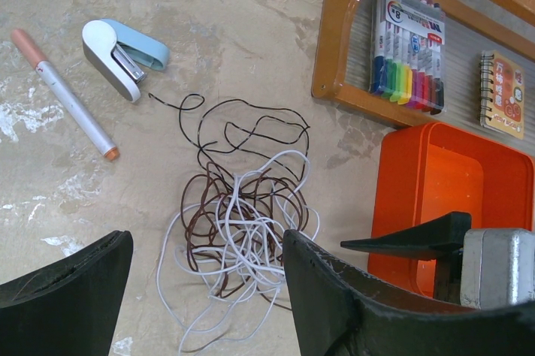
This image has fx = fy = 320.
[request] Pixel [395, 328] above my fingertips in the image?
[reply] no
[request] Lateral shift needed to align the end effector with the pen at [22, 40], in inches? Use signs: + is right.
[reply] -5.9
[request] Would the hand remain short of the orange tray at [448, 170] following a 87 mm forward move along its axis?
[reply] yes
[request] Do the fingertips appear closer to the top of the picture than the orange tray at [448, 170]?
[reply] no
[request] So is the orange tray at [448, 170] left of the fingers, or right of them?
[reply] right
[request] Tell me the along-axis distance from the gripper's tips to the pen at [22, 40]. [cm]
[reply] 17.2
